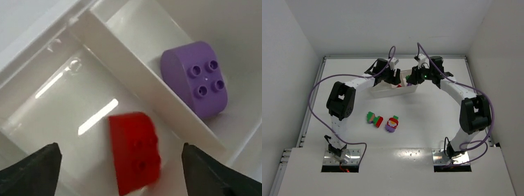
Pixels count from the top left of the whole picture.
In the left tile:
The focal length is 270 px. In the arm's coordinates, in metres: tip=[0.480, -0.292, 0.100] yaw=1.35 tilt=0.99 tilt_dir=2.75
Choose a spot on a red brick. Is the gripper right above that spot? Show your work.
Red brick: at (135, 151)
Where the gripper would land: (99, 149)
Error right in the image ≈ 0.024 m
Error up in the image ≈ -0.002 m
Image right, in the arm's axes = (cos(yaw), sin(yaw)) = (cos(1.35), sin(1.35)) = (0.219, 0.976)
Image up, in the arm's axes = (-sin(yaw), cos(yaw)) = (-0.976, 0.219)
Move = error right × image right + error up × image up = 0.024 × (0.219, 0.976) + (-0.002) × (-0.976, 0.219) = (0.007, 0.023) m
Goal = tip + move = (0.480, -0.292) + (0.007, 0.023) = (0.487, -0.269) m
Length of the move = √(0.007² + 0.023²) = 0.024 m
Lined up (within 0.02 m)? 0.024 ≥ 0.02, so no
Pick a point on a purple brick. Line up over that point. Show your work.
Purple brick: at (203, 79)
Where the gripper would land: (99, 149)
Error right in the image ≈ 0.074 m
Error up in the image ≈ 0.053 m
Image right, in the arm's axes = (cos(yaw), sin(yaw)) = (cos(1.35), sin(1.35)) = (0.219, 0.976)
Image up, in the arm's axes = (-sin(yaw), cos(yaw)) = (-0.976, 0.219)
Move = error right × image right + error up × image up = 0.074 × (0.219, 0.976) + 0.053 × (-0.976, 0.219) = (-0.036, 0.084) m
Goal = tip + move = (0.480, -0.292) + (-0.036, 0.084) = (0.444, -0.208) m
Length of the move = √((-0.036)² + 0.084²) = 0.091 m
Lined up before moving (within 0.02 m)? 0.091 ≥ 0.02, so no
